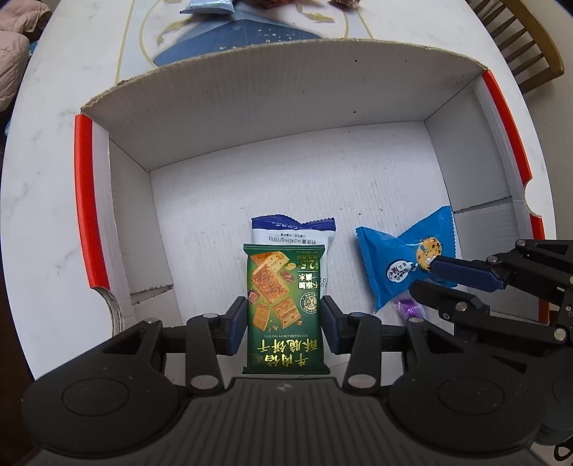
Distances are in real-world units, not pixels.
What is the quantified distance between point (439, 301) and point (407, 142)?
160 mm

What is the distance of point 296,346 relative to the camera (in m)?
0.146

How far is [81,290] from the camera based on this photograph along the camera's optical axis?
0.194 m

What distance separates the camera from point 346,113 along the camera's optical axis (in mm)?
197

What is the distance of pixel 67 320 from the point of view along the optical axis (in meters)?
0.189

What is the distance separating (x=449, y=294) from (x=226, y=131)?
0.186 metres

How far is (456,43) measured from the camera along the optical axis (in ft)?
0.838

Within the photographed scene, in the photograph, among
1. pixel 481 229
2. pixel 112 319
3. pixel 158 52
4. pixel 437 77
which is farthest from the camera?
pixel 158 52

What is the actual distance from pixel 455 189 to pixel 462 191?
1.1 centimetres

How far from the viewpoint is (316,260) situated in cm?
16.0

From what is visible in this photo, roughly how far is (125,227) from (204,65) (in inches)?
3.94

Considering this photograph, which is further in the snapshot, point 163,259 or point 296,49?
point 163,259

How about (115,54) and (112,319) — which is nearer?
(112,319)

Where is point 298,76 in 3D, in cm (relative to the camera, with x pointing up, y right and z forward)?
(9.8, 0.9, 14.0)

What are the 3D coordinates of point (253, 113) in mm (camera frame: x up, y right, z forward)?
(86, -20, 169)

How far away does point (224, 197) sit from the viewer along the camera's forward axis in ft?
0.688

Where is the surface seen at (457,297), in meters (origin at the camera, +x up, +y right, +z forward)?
(-0.033, 0.099, 0.128)

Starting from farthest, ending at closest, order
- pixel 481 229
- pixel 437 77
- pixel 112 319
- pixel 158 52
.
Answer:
pixel 158 52 > pixel 481 229 > pixel 437 77 > pixel 112 319

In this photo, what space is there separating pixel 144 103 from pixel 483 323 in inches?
8.24

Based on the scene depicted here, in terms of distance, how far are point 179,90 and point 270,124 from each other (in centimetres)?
8.2

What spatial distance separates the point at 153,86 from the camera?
111mm

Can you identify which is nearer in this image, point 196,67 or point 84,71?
point 196,67

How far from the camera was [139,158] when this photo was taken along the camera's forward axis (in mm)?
177
